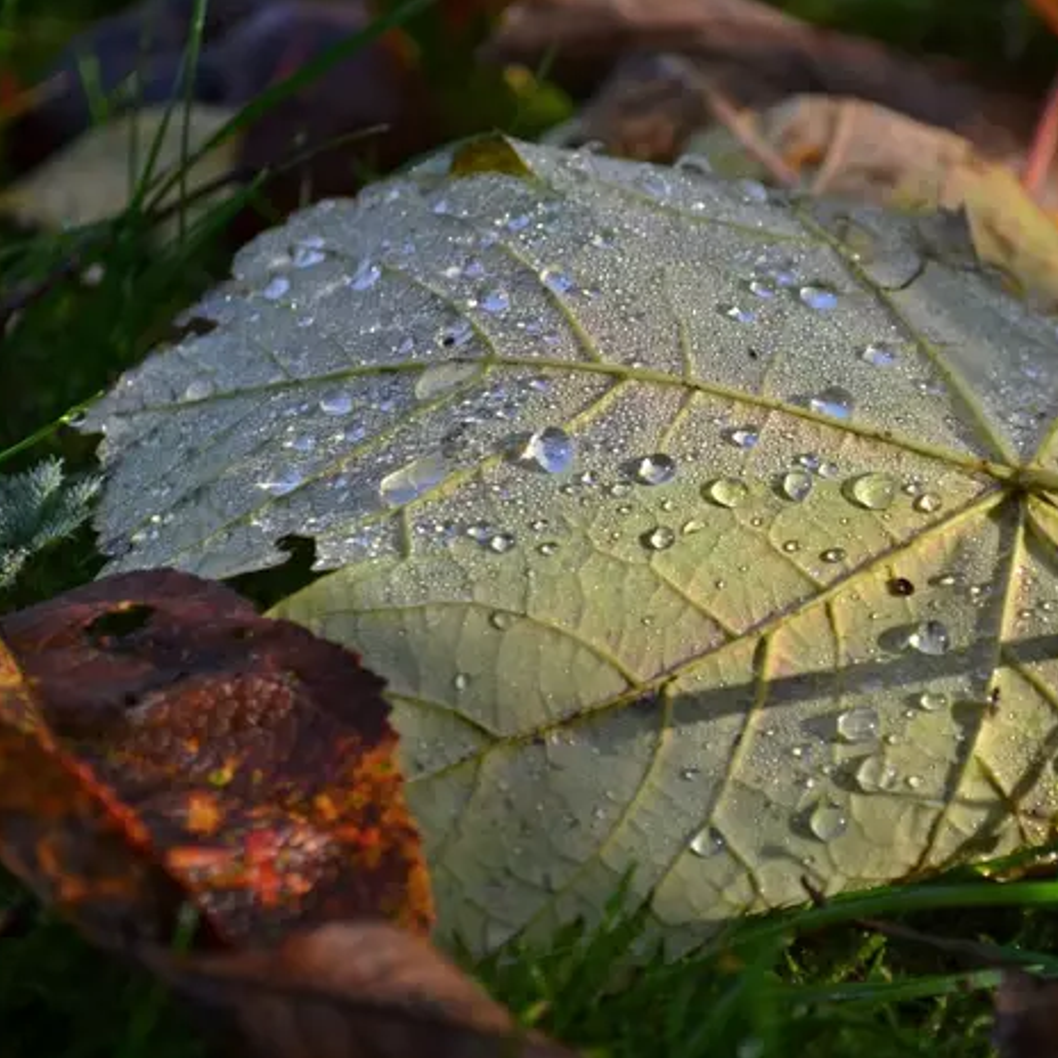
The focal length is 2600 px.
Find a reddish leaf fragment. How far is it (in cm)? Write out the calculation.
Pixel: (231, 749)
Edges: (58, 598), (427, 926)
Apparent size = √((427 − 58)² + (926 − 598)²) = 494 px
Physical size ≈ 4.1 cm
Depth = focal length × physical size ÷ apparent size = 2600 × 4.1 ÷ 494 = 21.6 cm
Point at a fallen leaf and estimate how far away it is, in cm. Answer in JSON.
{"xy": [673, 532], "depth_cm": 23.5}
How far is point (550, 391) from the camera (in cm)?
24.3
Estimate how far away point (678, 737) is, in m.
0.225
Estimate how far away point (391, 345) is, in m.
0.249
